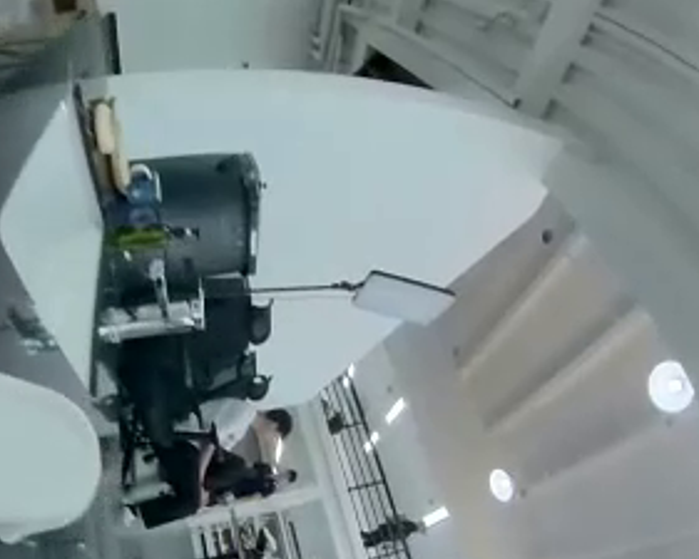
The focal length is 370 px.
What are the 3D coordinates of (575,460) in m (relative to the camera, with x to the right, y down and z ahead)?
(3.707, 2.595, 5.065)

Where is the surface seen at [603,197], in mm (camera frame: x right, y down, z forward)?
(1159, -446, 1683)

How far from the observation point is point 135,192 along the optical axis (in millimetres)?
903

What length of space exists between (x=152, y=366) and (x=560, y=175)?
7.349 ft

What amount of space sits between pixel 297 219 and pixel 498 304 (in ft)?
19.56

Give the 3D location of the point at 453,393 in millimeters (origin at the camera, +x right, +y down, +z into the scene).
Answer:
(2259, 2313, 7627)

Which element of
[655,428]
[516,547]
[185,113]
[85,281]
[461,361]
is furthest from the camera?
[461,361]

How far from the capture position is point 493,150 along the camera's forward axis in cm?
186.6

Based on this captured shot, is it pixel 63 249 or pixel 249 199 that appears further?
pixel 249 199

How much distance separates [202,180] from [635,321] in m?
5.57

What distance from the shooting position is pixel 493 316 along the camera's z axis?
723.0 cm

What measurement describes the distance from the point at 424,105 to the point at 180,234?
47.79 inches

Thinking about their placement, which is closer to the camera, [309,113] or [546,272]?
[309,113]

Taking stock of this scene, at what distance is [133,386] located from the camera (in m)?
1.56

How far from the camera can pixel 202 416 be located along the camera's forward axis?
6.638ft

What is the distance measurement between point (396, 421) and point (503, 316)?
295.4 cm

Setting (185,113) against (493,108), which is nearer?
(185,113)

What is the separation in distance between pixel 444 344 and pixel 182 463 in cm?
736.7

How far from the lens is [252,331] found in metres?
2.23

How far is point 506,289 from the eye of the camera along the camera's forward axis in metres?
6.97

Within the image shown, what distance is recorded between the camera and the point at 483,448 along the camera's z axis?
6.79 metres

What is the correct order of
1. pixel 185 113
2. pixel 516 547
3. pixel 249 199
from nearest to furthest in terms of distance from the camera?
pixel 185 113, pixel 249 199, pixel 516 547

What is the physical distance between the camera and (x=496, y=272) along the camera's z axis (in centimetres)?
722.6
